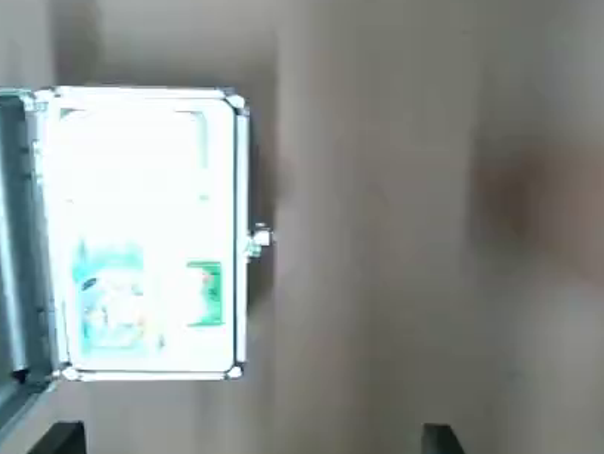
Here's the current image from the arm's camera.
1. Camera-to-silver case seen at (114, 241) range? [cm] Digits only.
50.0
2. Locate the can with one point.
No can visible.
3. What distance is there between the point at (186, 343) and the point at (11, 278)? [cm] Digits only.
16.1
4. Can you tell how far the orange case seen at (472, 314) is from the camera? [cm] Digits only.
No orange case in this image.
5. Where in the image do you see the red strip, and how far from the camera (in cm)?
No red strip in view.
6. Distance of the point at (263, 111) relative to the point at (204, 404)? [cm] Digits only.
34.0
